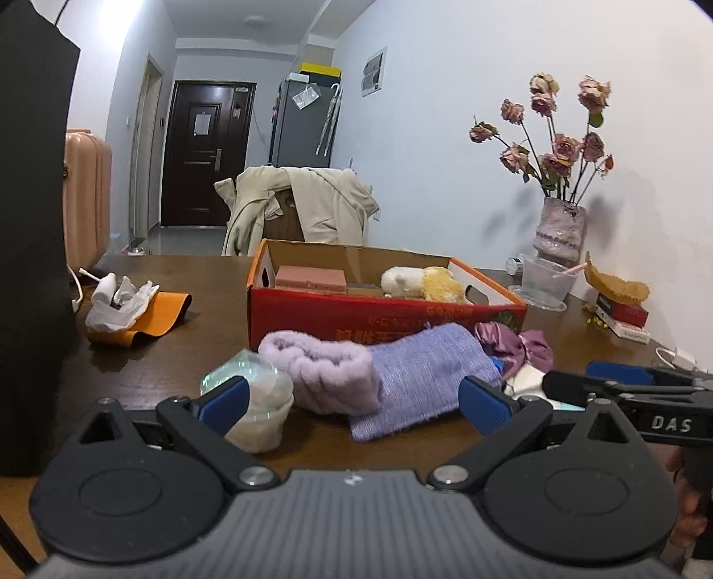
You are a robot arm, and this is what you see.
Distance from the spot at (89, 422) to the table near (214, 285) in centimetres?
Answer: 44.0
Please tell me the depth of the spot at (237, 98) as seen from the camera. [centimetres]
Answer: 379.1
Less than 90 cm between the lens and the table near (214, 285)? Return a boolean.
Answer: True
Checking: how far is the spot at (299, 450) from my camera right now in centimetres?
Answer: 22.0
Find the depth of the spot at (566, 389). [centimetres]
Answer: 16.3
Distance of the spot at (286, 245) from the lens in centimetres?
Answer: 51.8
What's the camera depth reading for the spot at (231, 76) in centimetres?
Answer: 360.8
